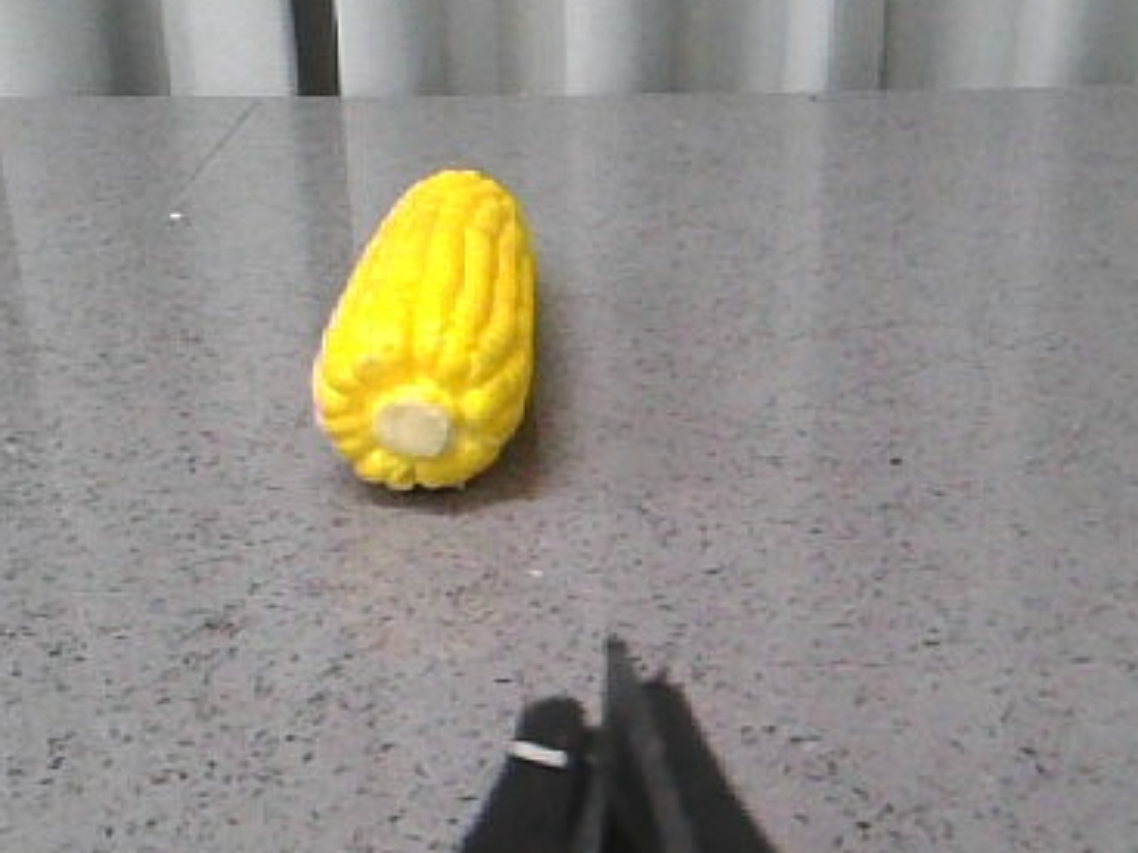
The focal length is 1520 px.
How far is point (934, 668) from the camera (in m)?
0.297
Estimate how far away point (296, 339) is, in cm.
45.9
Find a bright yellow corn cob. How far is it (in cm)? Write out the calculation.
Pixel: (429, 333)
Opposite edges: (324, 330), (537, 330)
Size in pixels = 537 - 324 = 213 px
Real size ~ 5.3 cm
Depth = focal length * real size / size in pixels = 1520 * 5.3 / 213 = 37.8 cm
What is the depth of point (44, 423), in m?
0.405
